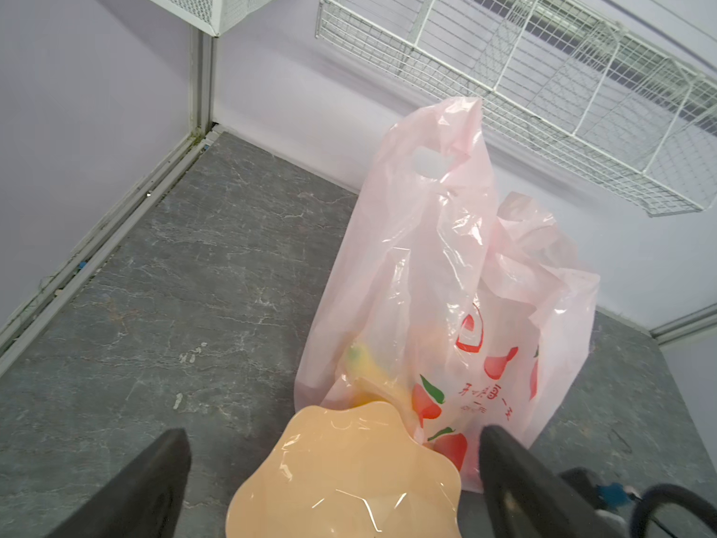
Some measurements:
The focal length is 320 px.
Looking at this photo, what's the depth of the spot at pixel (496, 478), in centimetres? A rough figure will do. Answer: approximately 9 cm
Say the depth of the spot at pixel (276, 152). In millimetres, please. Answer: approximately 664 mm
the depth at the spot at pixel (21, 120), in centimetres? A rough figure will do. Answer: approximately 28 cm
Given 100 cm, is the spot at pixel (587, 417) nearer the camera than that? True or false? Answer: true
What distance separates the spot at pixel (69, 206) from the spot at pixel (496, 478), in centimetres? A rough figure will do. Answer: approximately 53 cm
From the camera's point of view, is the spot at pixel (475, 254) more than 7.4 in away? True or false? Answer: true
